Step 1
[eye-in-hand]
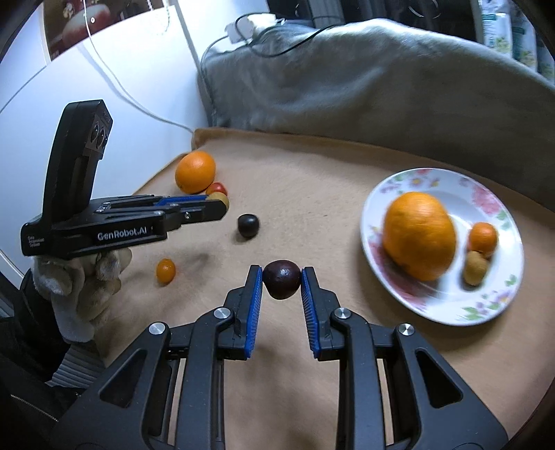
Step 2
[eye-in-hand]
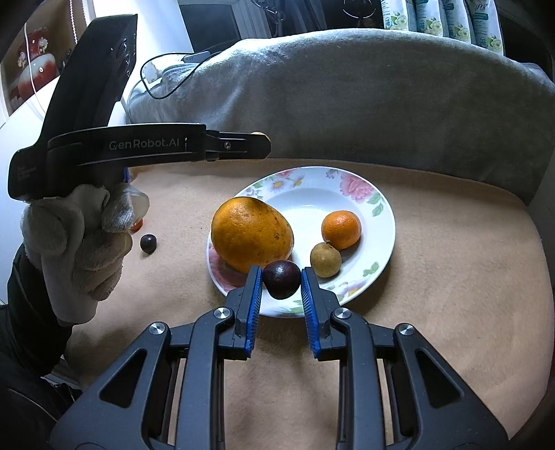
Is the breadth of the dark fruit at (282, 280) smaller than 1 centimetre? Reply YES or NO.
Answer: NO.
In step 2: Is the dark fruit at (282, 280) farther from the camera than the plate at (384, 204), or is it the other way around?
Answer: The plate.
